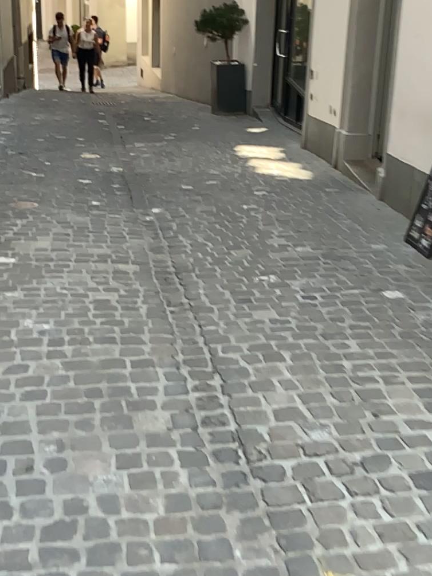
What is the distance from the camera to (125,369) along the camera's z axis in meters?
3.21

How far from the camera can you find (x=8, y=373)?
10.3 feet

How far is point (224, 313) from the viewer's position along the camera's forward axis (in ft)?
12.5

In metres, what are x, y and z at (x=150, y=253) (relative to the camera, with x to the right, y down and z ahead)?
(-0.33, -0.18, 4.66)

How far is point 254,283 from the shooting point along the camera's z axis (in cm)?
421

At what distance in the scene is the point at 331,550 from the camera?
2.28m

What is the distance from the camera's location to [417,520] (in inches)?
93.6

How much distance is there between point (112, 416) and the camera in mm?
2875

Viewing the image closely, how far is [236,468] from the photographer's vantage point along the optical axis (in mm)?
2609

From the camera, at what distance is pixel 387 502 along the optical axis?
2.45 m
